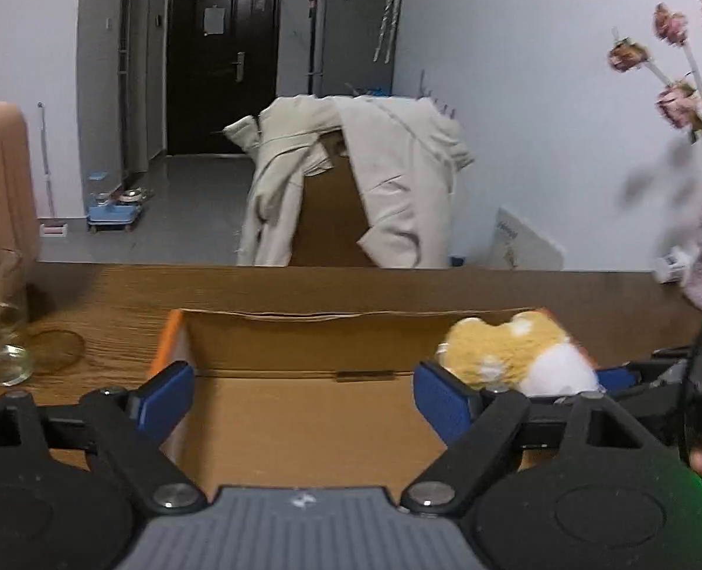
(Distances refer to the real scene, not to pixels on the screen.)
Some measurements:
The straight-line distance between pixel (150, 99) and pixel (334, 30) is 2.08 meters.
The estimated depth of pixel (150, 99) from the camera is 3.54 meters.
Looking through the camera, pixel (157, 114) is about 3.81 meters away.
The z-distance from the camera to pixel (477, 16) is 1.51 meters.
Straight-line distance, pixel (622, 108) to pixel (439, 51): 1.32 meters.
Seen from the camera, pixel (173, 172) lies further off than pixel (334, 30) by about 1.14 meters.
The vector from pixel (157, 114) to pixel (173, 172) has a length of 0.77 meters.
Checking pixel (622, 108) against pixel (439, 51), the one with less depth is pixel (622, 108).
